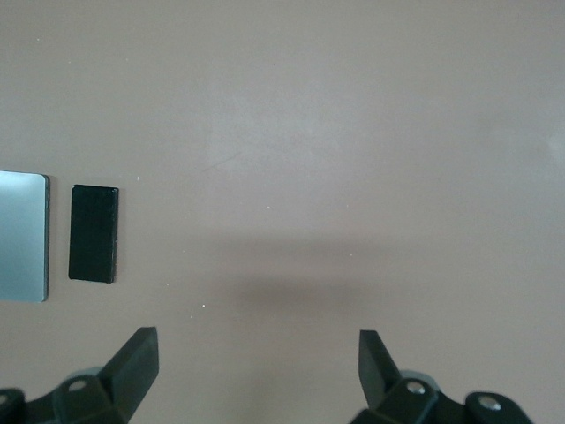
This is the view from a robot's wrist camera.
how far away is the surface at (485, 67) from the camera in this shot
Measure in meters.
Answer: Looks like 0.531m.
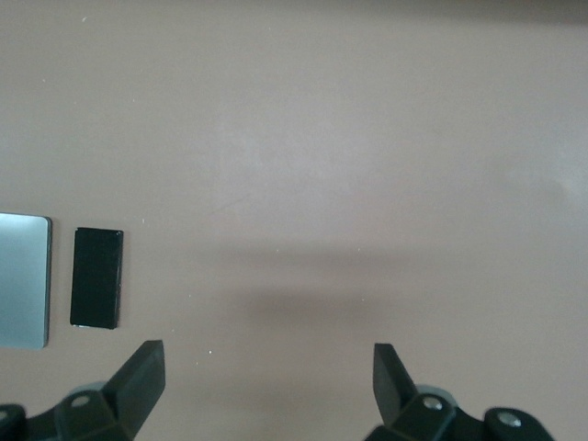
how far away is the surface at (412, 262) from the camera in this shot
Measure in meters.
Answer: Looks like 0.559m.
